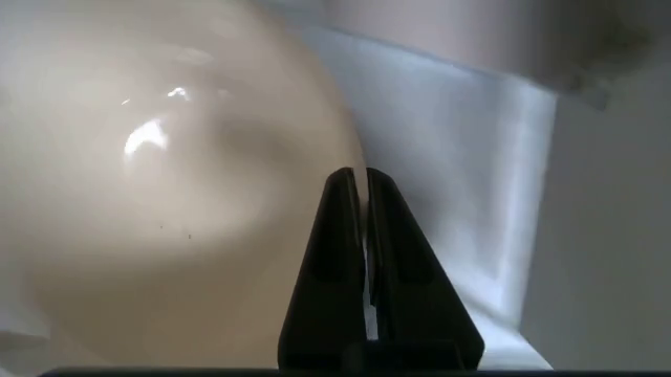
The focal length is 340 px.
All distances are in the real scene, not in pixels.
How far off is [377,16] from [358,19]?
31 mm

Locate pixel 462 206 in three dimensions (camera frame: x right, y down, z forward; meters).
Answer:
(0.264, 0.041, 0.702)

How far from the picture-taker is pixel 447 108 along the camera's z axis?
2.211 feet

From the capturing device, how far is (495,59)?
0.530m

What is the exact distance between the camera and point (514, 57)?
0.526m

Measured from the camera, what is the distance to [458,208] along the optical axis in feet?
2.307

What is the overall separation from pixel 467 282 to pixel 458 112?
35.2 cm

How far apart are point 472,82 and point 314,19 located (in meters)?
0.328

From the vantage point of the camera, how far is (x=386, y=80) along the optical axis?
0.673 metres

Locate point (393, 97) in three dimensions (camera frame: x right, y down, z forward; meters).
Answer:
(0.118, -0.176, 0.678)

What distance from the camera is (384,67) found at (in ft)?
2.193

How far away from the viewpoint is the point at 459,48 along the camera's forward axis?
0.533 m

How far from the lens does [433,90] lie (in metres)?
0.670

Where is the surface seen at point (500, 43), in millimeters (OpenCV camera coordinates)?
(257, -221, 525)

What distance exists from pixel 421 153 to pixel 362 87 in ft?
0.584

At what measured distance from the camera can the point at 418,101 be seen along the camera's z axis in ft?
2.216
